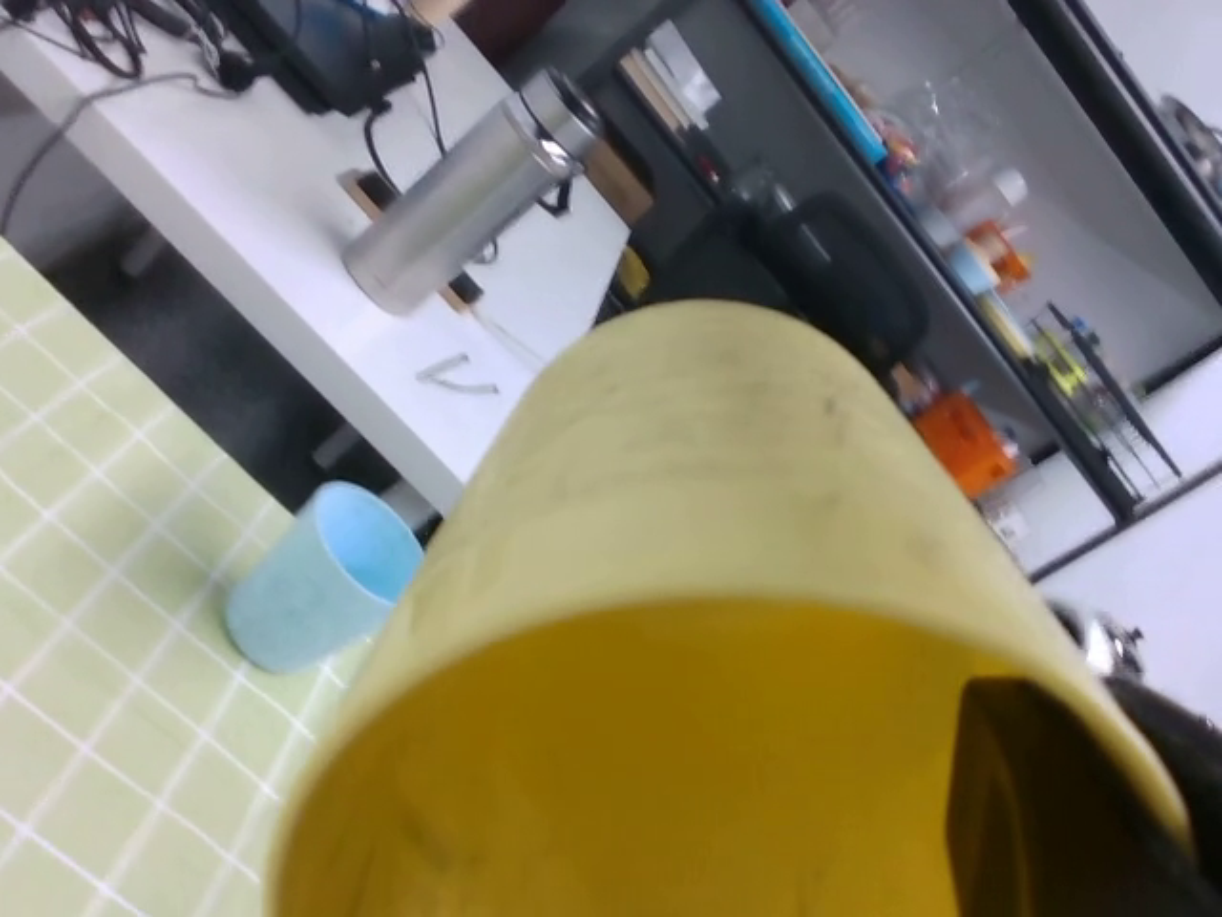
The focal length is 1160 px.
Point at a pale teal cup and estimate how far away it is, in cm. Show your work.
Pixel: (327, 575)
Endpoints: (257, 665), (392, 508)
Size in the image = sqrt((392 - 257)^2 + (665 - 508)^2) = 207 px
Real size ≈ 14.3 cm
Depth = focal length * real size / size in the image = 1160 * 14.3 / 207 = 80.1 cm
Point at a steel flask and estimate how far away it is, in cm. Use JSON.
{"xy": [468, 191], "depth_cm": 110.8}
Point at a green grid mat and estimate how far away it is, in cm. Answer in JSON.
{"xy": [77, 633], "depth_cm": 66.4}
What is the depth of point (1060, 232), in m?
3.003
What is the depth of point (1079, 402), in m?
3.059
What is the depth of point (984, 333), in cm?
294.4
